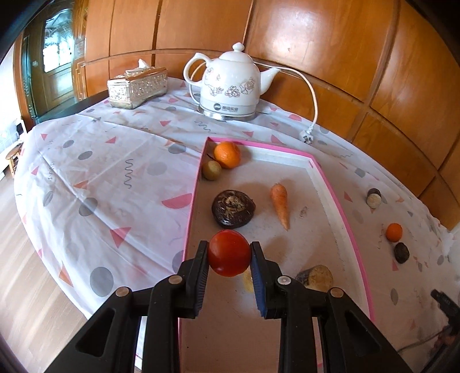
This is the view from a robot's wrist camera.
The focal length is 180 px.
Of the red tomato located at (229, 250) and the dark round fruit located at (232, 207), the smaller one in real life is the red tomato.
the on-screen vertical direction for getting the pink-edged tray located at (229, 338) to the carrot is up
the depth move for the red tomato located at (229, 250) to reach the carrot, relative to the camera, is farther
If the robot picked up the patterned cloth located at (104, 180), it would carry it to the red tomato located at (229, 250) by moving it to the right in the frame.
toward the pink-edged tray located at (229, 338), the camera-relative depth direction for the patterned cloth located at (104, 180): closer
